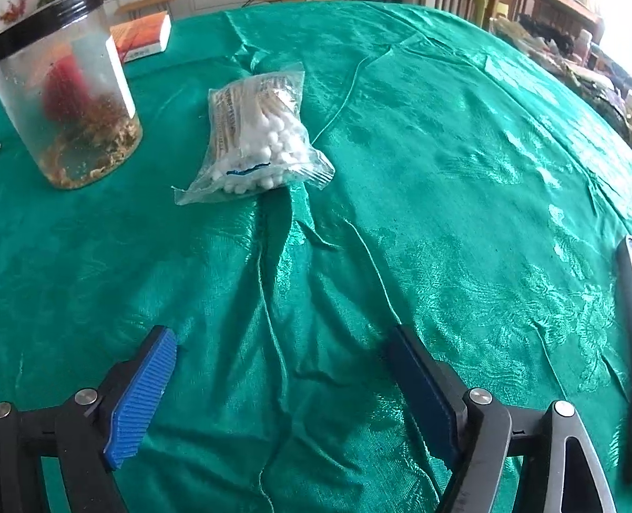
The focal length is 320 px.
Please verify whether the lens is less than 5.3 centimetres from pixel (201,419). (yes/no) -> No
Depth reading at pixel (274,385)? Answer in a sentence. -> It's 10.9 centimetres away.
Report the depth value at pixel (530,72). Tell me briefly. -> 31.6 centimetres from the camera.
What is the depth value of pixel (471,9)? Tell me briefly. -> Roughly 139.3 centimetres from the viewpoint.
